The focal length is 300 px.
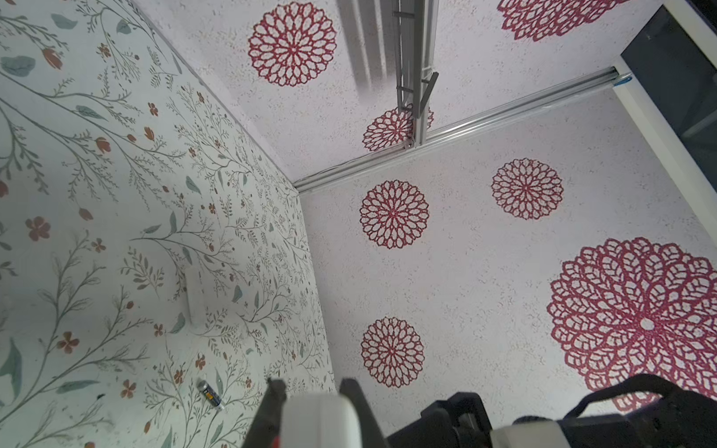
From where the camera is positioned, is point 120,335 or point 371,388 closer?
point 120,335

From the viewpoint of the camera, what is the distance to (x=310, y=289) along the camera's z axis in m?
0.777

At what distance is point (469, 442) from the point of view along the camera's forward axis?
0.602 ft

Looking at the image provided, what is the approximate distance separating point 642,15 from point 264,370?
3.531 feet

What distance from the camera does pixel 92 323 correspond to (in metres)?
0.204

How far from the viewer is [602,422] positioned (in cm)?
13.4

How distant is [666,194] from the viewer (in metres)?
0.868

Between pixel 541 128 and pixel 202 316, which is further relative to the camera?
pixel 541 128

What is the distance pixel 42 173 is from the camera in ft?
0.635

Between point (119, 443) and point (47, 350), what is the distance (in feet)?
0.286

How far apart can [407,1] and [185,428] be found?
1.819ft

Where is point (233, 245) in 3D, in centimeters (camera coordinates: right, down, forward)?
(-20.1, 3.2, 44.9)

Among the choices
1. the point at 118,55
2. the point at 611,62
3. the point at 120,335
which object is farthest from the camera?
the point at 611,62

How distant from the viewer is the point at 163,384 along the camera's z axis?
25.5cm

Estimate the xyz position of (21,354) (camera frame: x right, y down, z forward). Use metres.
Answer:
(-0.211, 0.077, 0.156)

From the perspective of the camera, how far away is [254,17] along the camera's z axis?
0.483 meters

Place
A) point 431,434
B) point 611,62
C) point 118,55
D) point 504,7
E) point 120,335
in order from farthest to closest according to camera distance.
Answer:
1. point 611,62
2. point 504,7
3. point 118,55
4. point 120,335
5. point 431,434

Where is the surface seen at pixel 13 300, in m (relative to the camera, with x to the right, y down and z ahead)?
(-0.219, 0.046, 0.159)

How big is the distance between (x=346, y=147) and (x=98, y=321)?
0.771 m

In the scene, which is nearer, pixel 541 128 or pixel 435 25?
pixel 435 25

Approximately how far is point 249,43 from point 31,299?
49.9cm

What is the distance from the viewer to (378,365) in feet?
2.764

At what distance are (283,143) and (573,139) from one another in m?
0.814
